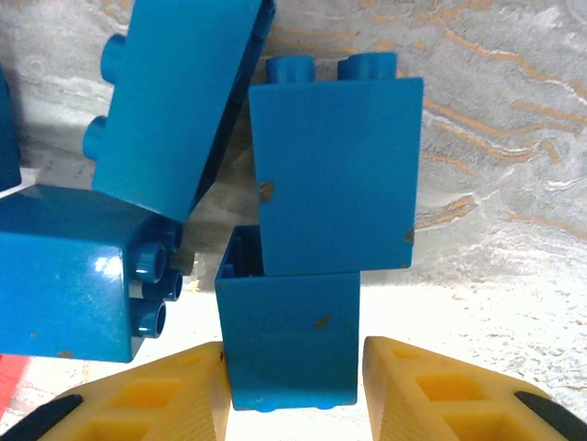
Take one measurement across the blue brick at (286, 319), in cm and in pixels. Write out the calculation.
True size ≈ 3.1 cm
Endpoints: (220, 319), (359, 319)
Apparent size = 359 - 220 = 139 px
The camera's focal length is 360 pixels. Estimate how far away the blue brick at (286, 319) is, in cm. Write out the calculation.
Distance from the camera = focal length · true size / apparent size = 360 · 3.1 / 139 = 8.0 cm
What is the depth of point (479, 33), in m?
0.089
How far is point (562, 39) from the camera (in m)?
0.090
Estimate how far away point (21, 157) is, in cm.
9.7
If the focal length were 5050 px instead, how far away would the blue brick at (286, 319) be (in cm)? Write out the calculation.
Distance from the camera = focal length · true size / apparent size = 5050 · 3.1 / 139 = 112.6 cm
